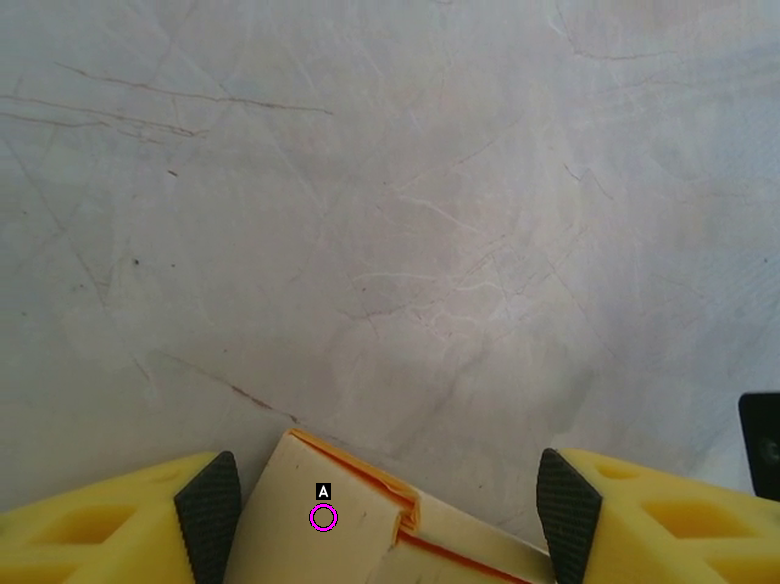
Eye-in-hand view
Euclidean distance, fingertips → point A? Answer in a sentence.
Point A is 1.7 cm away.
